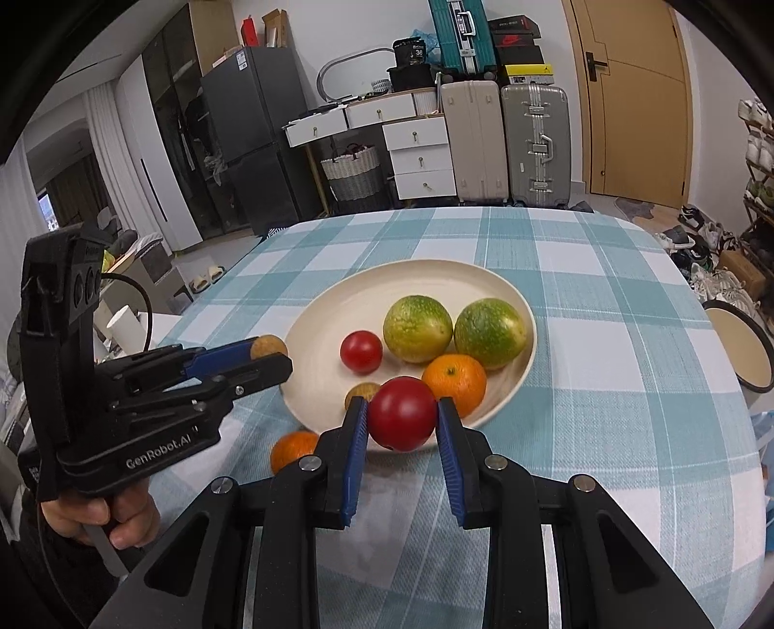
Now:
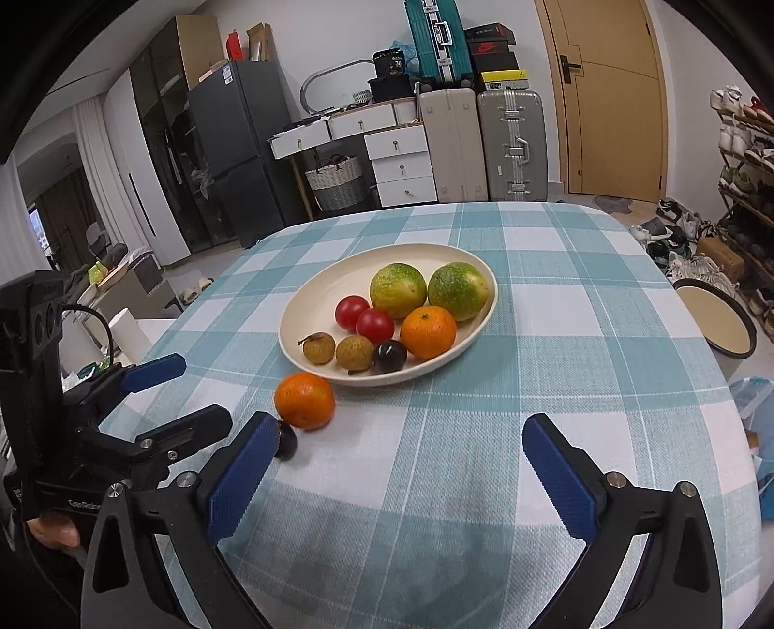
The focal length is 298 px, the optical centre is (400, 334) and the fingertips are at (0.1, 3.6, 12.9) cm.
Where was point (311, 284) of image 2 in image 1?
[318, 302]
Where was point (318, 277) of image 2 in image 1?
[326, 294]
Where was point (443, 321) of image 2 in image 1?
[472, 376]
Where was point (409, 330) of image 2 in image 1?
[430, 385]
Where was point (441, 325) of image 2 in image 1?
[471, 383]
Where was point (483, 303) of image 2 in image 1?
[519, 352]
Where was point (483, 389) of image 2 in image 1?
[512, 457]
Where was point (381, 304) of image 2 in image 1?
[397, 346]
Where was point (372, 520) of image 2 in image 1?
[379, 600]
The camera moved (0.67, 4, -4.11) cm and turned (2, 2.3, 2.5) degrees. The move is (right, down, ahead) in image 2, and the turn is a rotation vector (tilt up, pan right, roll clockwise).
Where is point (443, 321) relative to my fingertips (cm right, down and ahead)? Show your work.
Same point in image 1: (472, 376)
Lens distortion: small
With the camera's turn undone = (472, 376) rotated by (-2, -2.3, -2.5) degrees = (462, 383)
Disparity in y = 383 - 321 = 62 px
Pixels from centre = 383 - 334 = 49 px
Depth = (focal length * move down - pixels from centre * move ahead) / disparity = (298 * 4 - 49 * (-4.11)) / 62 = (1192 - (-201.39)) / 62 = 1393.39 / 62 = 22.5 cm
Right of the camera = (x - centre x) * depth / focal length = (443 - 400) * 22.5 / 298 = 3.2 cm
Down from the camera = (y - centre y) * depth / focal length = (321 - 334) * 22.5 / 298 = -1.0 cm
Offset = (right, down, depth) - fingertips = (3.2, -1.0, 22.5) - (0.1, 3.6, 12.9) = (3.1, -4.6, 9.6) cm
Between the fingers? no
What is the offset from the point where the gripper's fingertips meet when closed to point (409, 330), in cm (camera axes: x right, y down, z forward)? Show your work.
Same point in image 1: (430, 385)
Lens distortion: small
With the camera's turn undone = (430, 385) rotated by (-2, -2.3, -2.5) degrees = (421, 394)
Disparity in y = 394 - 330 = 64 px
Pixels from centre = 394 - 334 = 60 px
Depth = (focal length * move down - pixels from centre * move ahead) / disparity = (298 * 4 - 60 * (-4.11)) / 64 = (1192 - (-246.6)) / 64 = 1438.6 / 64 = 22.5 cm
Right of the camera = (x - centre x) * depth / focal length = (409 - 400) * 22.5 / 298 = 0.7 cm
Down from the camera = (y - centre y) * depth / focal length = (330 - 334) * 22.5 / 298 = -0.3 cm
Offset = (right, down, depth) - fingertips = (0.7, -0.3, 22.5) - (0.1, 3.6, 12.9) = (0.6, -3.9, 9.6) cm
Between the fingers? no
